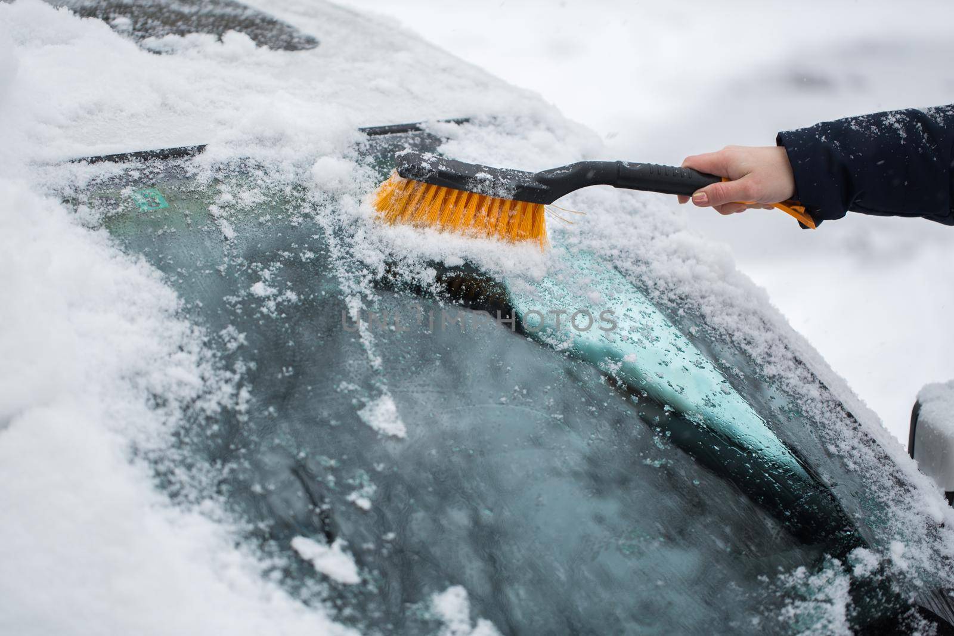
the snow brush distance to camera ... 718 mm.
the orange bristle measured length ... 159 mm.
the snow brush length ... 393 mm.
